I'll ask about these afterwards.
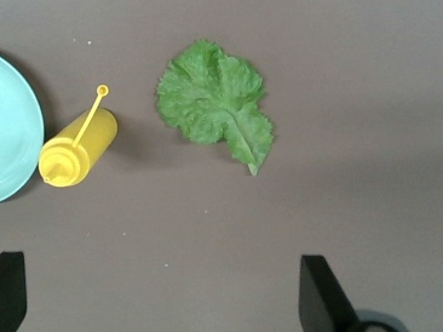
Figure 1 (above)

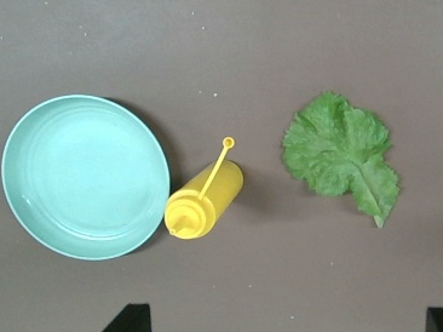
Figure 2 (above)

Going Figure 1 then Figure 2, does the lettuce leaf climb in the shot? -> No
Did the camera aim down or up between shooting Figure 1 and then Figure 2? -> Up
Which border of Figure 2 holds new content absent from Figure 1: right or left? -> Left
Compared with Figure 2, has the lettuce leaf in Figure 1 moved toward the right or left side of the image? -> Left
